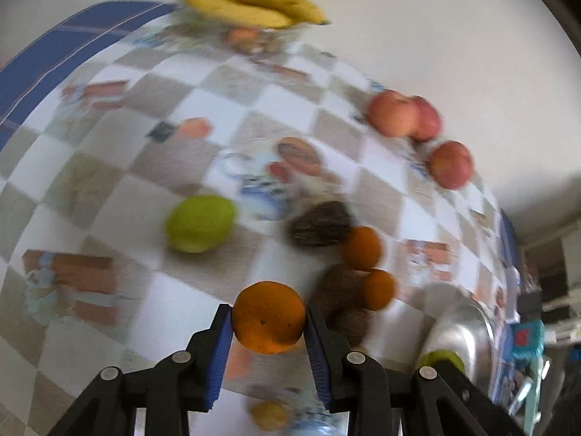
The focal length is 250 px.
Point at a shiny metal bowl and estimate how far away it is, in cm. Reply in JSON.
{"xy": [461, 325], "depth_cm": 23.8}
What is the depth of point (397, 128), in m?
0.260
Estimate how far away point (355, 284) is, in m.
0.178
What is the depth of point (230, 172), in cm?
20.3
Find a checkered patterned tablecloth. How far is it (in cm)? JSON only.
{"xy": [60, 188], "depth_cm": 15.3}
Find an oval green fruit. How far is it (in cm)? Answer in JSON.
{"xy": [198, 223], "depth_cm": 14.9}
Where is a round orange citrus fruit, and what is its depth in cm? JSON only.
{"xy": [267, 317], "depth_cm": 10.5}
